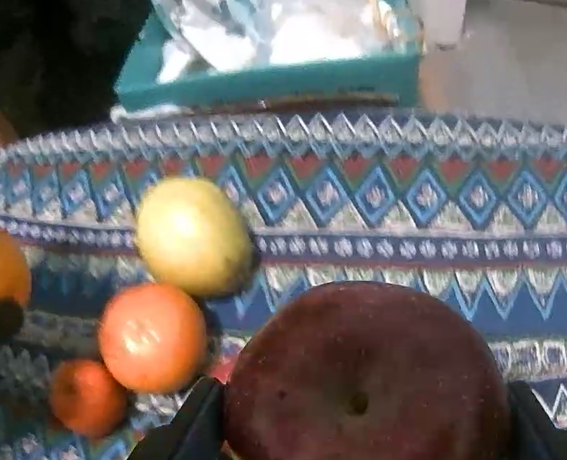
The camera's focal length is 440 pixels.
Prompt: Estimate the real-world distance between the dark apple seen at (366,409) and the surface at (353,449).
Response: 0.010 meters

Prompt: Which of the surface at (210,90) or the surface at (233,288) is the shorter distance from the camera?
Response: the surface at (233,288)

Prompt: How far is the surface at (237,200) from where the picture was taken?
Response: 0.327 meters

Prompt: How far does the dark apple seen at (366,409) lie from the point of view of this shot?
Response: 0.090 meters

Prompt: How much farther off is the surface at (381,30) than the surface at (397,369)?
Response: 0.333 meters

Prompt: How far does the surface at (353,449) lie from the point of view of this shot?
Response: 0.084 meters

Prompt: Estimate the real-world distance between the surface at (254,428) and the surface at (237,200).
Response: 0.243 meters

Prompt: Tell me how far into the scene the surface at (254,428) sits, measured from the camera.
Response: 0.095 meters

